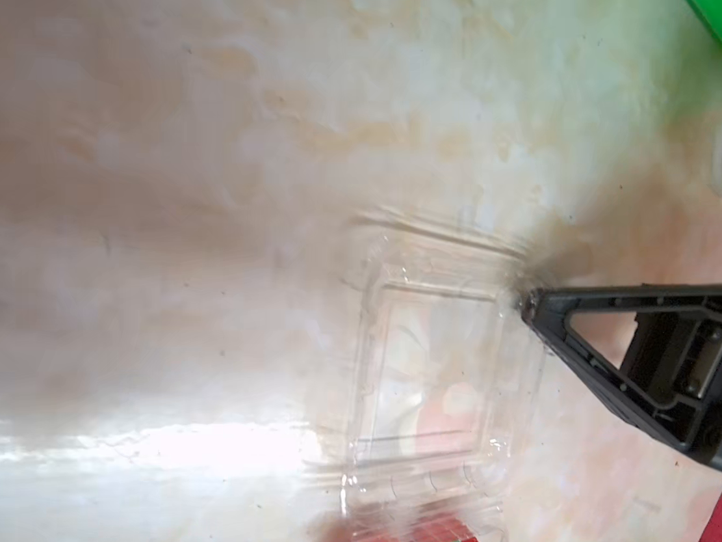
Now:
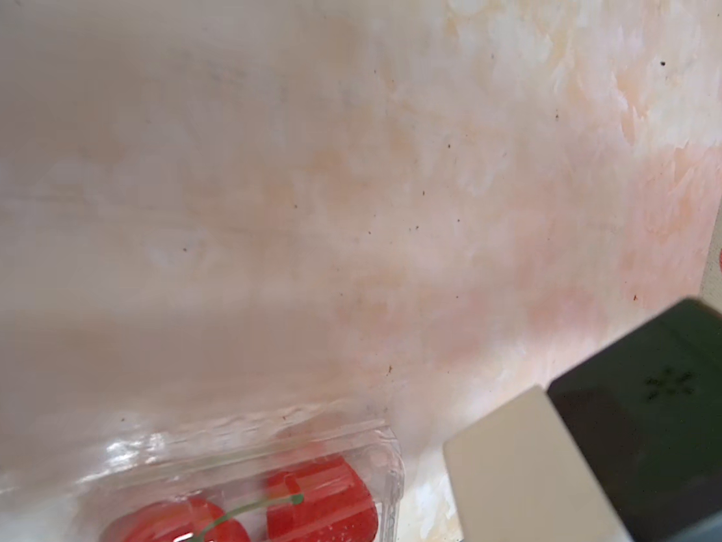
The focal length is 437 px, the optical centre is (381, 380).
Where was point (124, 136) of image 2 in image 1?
[388, 329]
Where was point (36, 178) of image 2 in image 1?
[340, 349]
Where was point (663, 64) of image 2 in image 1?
out of view
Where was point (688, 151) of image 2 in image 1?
out of view
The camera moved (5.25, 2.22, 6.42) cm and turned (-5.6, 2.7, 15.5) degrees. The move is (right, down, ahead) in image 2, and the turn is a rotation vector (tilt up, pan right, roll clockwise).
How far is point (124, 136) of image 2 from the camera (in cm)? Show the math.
Match in image 1: (388, 329)
Lens distortion: small, but non-square pixels can throw off triangulation
Depth ≈ 11.1 cm
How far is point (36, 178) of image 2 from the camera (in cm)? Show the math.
Match in image 1: (340, 349)
Lens distortion: small, but non-square pixels can throw off triangulation
Depth ≈ 10.2 cm
